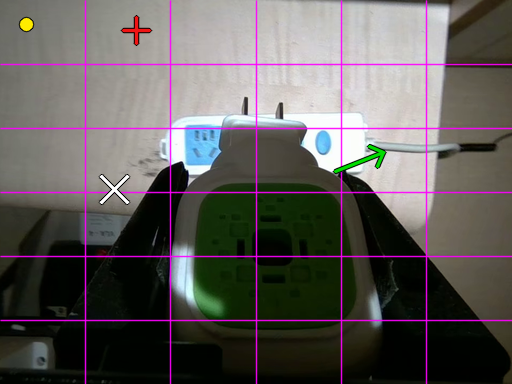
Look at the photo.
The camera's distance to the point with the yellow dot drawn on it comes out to 37 cm.
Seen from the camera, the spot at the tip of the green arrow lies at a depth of 36 cm.
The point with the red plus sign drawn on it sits 37 cm from the camera.
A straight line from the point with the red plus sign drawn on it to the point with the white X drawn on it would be 18 cm long.
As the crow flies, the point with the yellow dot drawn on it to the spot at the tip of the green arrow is 43 cm.
